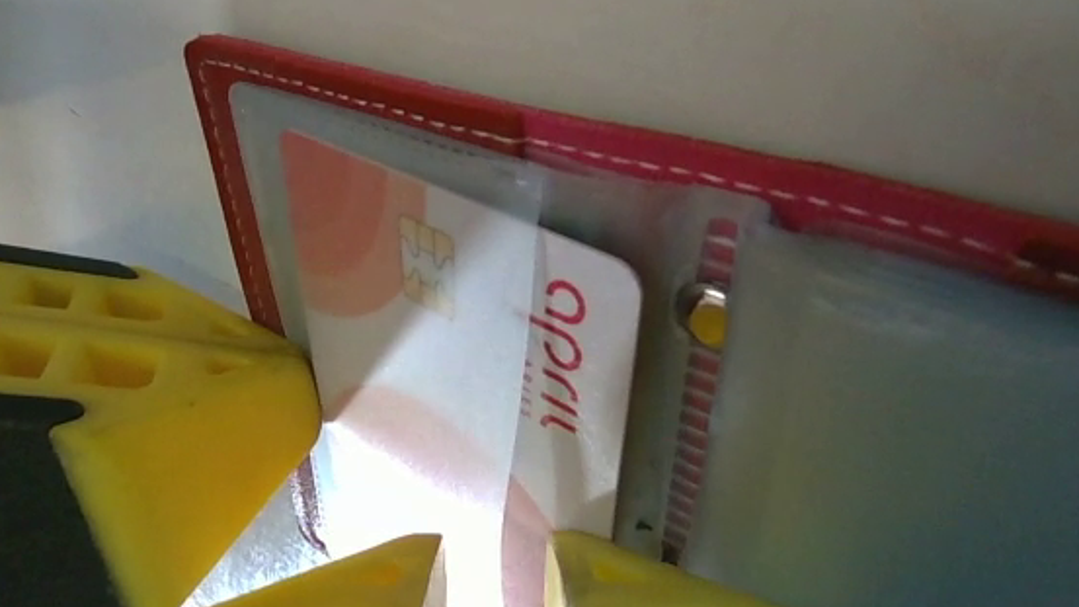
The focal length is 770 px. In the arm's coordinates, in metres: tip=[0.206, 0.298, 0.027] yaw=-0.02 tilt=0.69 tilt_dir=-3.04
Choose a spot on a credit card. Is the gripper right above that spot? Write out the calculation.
Credit card: pixel (453, 358)
Where the gripper would land: (532, 534)
Gap right in the picture: about -0.013 m
Gap up in the picture: about 0.022 m
Picture right, in the arm's axes = (cos(yaw), sin(yaw)) = (cos(-0.02), sin(-0.02)) = (1.000, -0.020)
Picture up, in the arm's axes = (-sin(yaw), cos(yaw)) = (0.020, 1.000)
Move = gap right * picture right + gap up * picture up = -0.013 * (1.000, -0.020) + 0.022 * (0.020, 1.000) = (-0.013, 0.022) m
Goal = tip + move = (0.206, 0.298) + (-0.013, 0.022) = (0.193, 0.320) m
Length of the move = sqrt((-0.013)^2 + 0.022^2) = 0.026 m
Lined up (within 0.02 m)? 0.026 >= 0.02, so no
